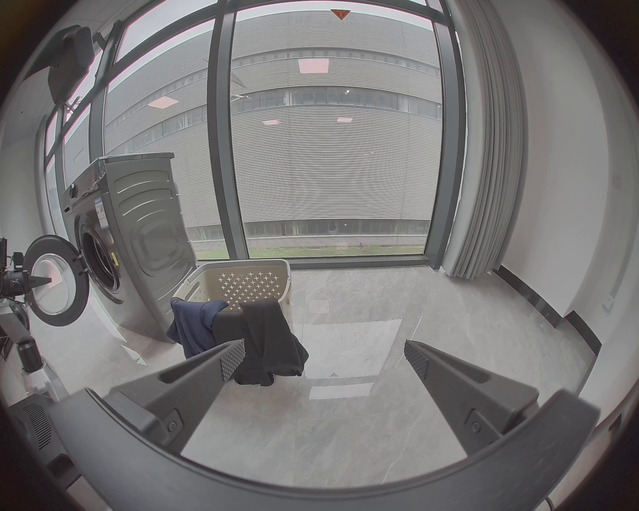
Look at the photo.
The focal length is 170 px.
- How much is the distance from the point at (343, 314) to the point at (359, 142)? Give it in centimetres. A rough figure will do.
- 103 centimetres
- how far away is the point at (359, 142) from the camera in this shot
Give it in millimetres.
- 953 millimetres
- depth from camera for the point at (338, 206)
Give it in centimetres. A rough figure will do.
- 115 centimetres
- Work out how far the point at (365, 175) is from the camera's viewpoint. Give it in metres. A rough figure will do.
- 1.05 metres
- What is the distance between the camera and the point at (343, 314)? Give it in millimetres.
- 854 millimetres
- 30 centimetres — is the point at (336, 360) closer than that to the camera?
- No
